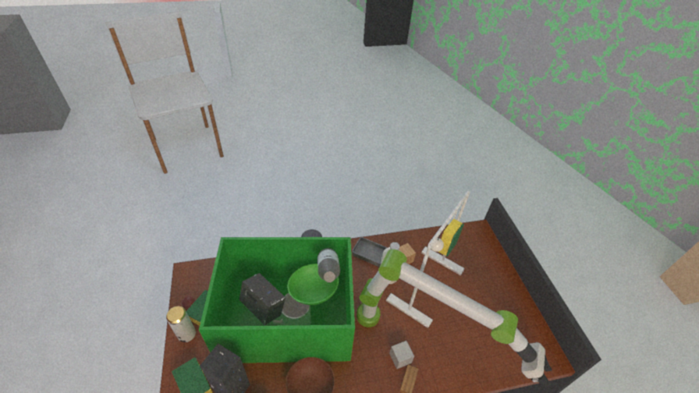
> What depth would a depth sensor at the camera report for the can near (x=181, y=323), in metres? Round it. Return JSON.
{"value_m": 1.1}
> From the camera's point of view, is pixel (x=41, y=267) or the tray near (x=368, y=251) farther away? Return JSON.
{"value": "pixel (x=41, y=267)"}
> Tell me whether pixel (x=303, y=235) is closer to the camera than the bottle near (x=328, y=265). Return JSON.
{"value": false}
> is the bowl near (x=310, y=286) closer than 2 m to the camera
Return JSON.
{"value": true}
> In this image, which is closer: pixel (x=466, y=172) or pixel (x=273, y=266)? Return JSON.
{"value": "pixel (x=273, y=266)"}
> How long would a straight line from the bowl near (x=310, y=286) to the tray near (x=368, y=251) be, in metres? Round it. Return JSON.
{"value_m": 0.3}
